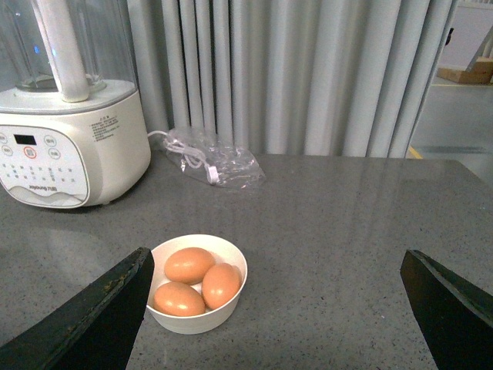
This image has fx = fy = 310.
**Question:** I need the distance from the fingertips to the white bowl at 199,319. Tell me briefly.
**Answer:** 22.2cm, roughly.

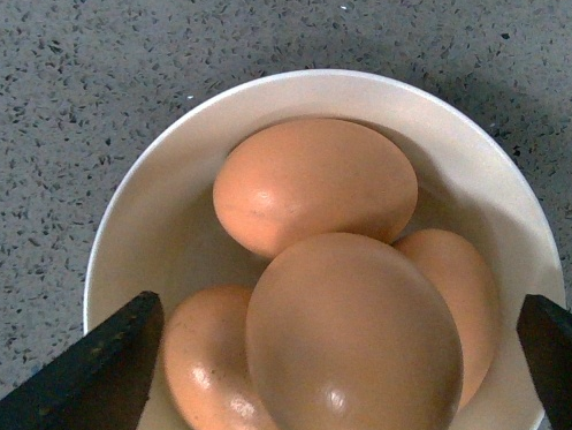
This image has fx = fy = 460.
**Question:** I need the distance from the fingertips to the top egg at 356,351. Tell me briefly.
**Answer:** 2.3cm, roughly.

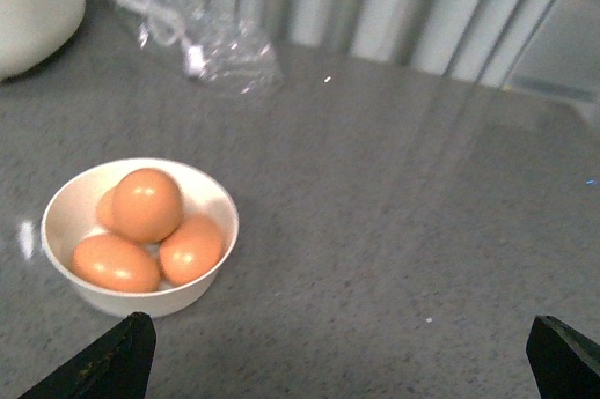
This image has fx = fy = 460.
**Question:** I need the distance from the fingertips to the egg at 146,204. Tell me briefly.
**Answer:** 20.1cm, roughly.

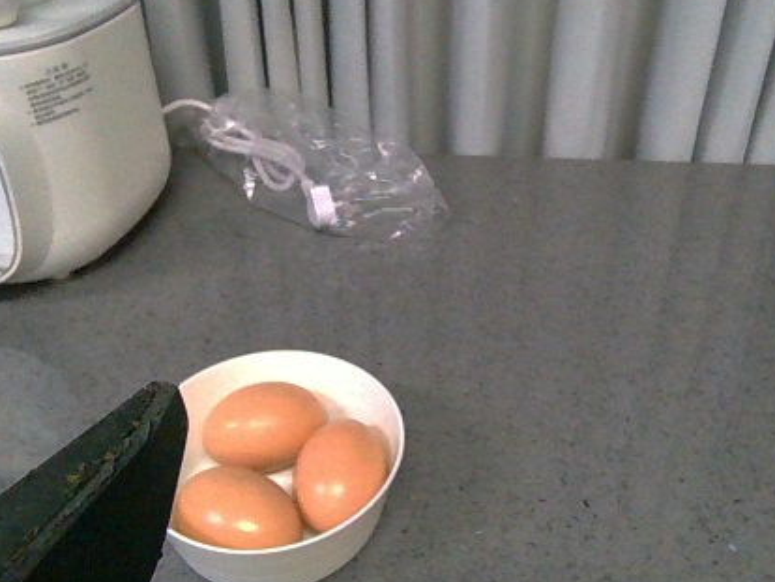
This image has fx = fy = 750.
**Question:** I need the distance from the fingertips to the eggs. Tell me briefly.
**Answer:** 27.1cm, roughly.

